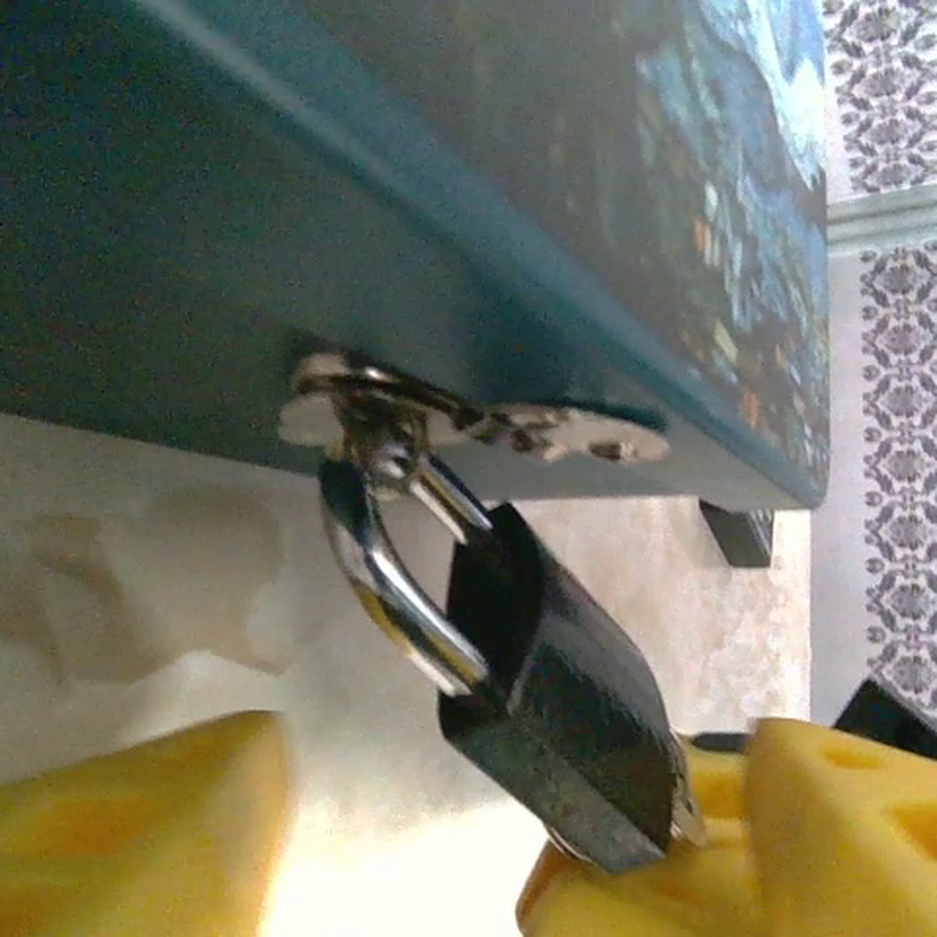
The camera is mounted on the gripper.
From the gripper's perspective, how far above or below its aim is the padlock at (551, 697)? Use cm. up 1.6
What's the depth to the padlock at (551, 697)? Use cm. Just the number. 8.0
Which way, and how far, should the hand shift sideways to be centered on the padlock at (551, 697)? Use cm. right 0.4
